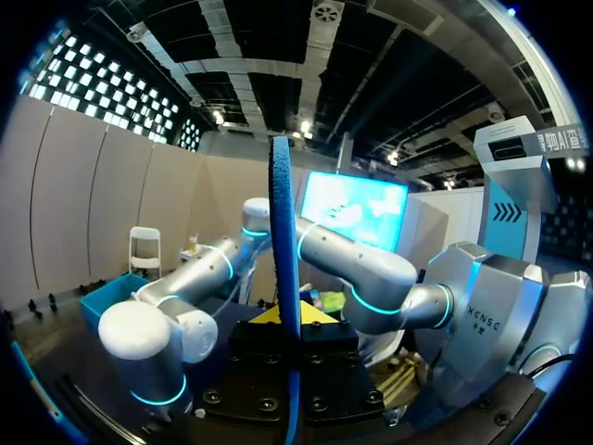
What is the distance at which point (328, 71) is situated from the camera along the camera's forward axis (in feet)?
11.770

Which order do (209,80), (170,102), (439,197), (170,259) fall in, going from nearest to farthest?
(170,259) → (439,197) → (209,80) → (170,102)

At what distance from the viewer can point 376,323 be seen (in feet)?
1.118

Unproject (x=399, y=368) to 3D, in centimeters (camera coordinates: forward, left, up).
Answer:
(151.0, -115.6, -156.1)

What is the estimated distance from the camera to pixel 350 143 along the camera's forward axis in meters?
6.070

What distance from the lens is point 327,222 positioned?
1.988 m

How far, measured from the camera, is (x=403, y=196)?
5.167 ft

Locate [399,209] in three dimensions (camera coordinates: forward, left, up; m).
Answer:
(1.599, -0.952, 0.164)

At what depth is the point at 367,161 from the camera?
689.1 cm

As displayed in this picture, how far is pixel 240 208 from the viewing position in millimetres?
2487

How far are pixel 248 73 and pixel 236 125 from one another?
2968mm

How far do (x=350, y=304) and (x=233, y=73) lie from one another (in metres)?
5.907

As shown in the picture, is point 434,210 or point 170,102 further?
point 170,102

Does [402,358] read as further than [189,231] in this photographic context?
No

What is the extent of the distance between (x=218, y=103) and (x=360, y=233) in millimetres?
6983

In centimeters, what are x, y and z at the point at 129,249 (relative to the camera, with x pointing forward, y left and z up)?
(182.6, 211.6, -29.1)

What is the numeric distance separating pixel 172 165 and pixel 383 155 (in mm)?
6716

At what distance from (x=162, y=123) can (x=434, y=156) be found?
31.385 ft

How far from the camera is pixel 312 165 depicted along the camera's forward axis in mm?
7040

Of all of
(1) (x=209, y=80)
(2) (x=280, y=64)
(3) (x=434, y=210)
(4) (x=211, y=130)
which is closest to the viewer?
(3) (x=434, y=210)

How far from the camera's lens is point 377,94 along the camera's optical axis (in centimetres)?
380.8

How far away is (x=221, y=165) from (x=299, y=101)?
405.4 centimetres

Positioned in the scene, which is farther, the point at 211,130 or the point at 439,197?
the point at 211,130
